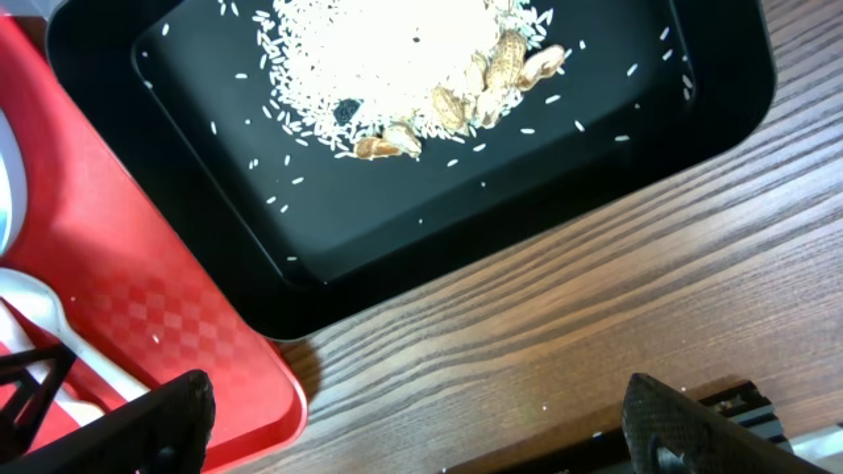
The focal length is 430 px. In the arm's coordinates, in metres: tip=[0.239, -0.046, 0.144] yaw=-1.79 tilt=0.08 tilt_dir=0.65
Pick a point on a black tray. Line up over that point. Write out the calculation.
Black tray: at (393, 219)
Where the gripper would land: (436, 198)
Error right in the image ≈ -0.025 m
Error up in the image ≈ -0.013 m
Image right, in the arm's axes = (cos(yaw), sin(yaw)) = (cos(-1.79), sin(-1.79)) = (-0.217, -0.976)
Image up, in the arm's axes = (-sin(yaw), cos(yaw)) = (0.976, -0.217)
Move = error right × image right + error up × image up = -0.025 × (-0.217, -0.976) + (-0.013) × (0.976, -0.217) = (-0.007, 0.027) m
New position = tip + move = (0.239, -0.046) + (-0.007, 0.027) = (0.232, -0.019) m
Distance to move = √((-0.007)² + 0.027²) = 0.028 m
Already lined up (within 0.02 m)? 0.028 ≥ 0.02, so no
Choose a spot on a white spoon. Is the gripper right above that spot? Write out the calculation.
White spoon: at (30, 296)
Where the gripper would land: (436, 198)
Error right in the image ≈ -0.263 m
Error up in the image ≈ -0.073 m
Image right, in the arm's axes = (cos(yaw), sin(yaw)) = (cos(-1.79), sin(-1.79)) = (-0.217, -0.976)
Image up, in the arm's axes = (-sin(yaw), cos(yaw)) = (0.976, -0.217)
Move = error right × image right + error up × image up = -0.263 × (-0.217, -0.976) + (-0.073) × (0.976, -0.217) = (-0.014, 0.273) m
New position = tip + move = (0.239, -0.046) + (-0.014, 0.273) = (0.225, 0.227) m
Distance to move = √((-0.014)² + 0.273²) = 0.273 m
Lined up (within 0.02 m)? 0.273 ≥ 0.02, so no
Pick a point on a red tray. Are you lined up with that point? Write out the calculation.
Red tray: at (98, 245)
Where the gripper would land: (436, 198)
Error right in the image ≈ -0.214 m
Error up in the image ≈ -0.037 m
Image right, in the arm's axes = (cos(yaw), sin(yaw)) = (cos(-1.79), sin(-1.79)) = (-0.217, -0.976)
Image up, in the arm's axes = (-sin(yaw), cos(yaw)) = (0.976, -0.217)
Move = error right × image right + error up × image up = -0.214 × (-0.217, -0.976) + (-0.037) × (0.976, -0.217) = (0.010, 0.217) m
New position = tip + move = (0.239, -0.046) + (0.010, 0.217) = (0.249, 0.171) m
Distance to move = √(0.010² + 0.217²) = 0.217 m
Lined up (within 0.02 m)? 0.217 ≥ 0.02, so no
